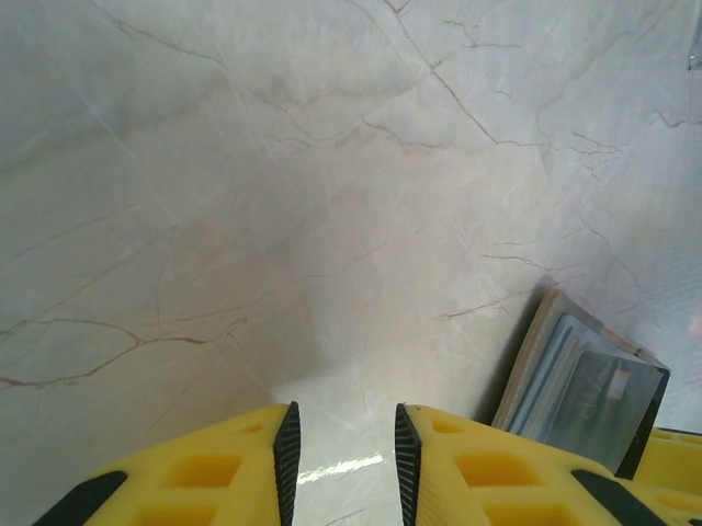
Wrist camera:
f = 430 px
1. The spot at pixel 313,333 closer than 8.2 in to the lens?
Yes.
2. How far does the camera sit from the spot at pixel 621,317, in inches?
~7.8 in.
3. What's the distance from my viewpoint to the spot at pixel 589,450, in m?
~0.181 m.
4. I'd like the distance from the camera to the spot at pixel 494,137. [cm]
~11.3 cm.
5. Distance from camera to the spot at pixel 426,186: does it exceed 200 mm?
No.
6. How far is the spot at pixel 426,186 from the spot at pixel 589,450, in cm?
~15.1 cm.
